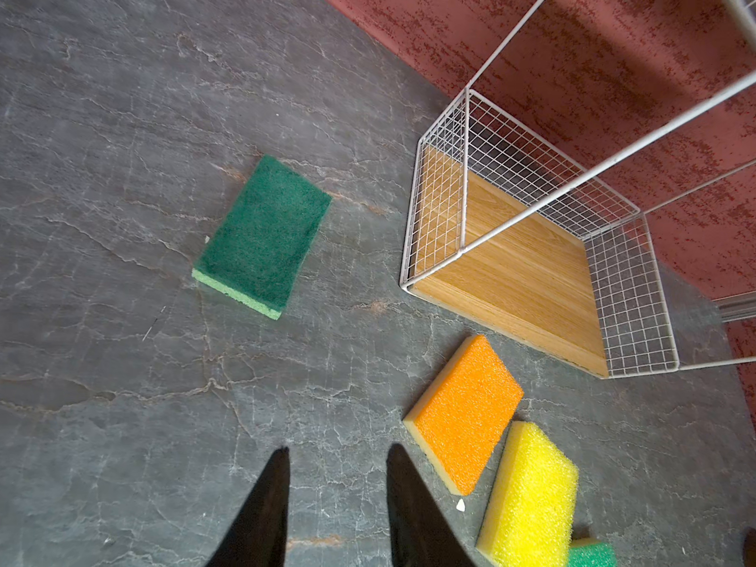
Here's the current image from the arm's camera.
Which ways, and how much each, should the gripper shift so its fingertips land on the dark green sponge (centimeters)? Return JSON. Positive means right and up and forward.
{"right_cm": -5.4, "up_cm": 0.6, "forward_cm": 17.7}
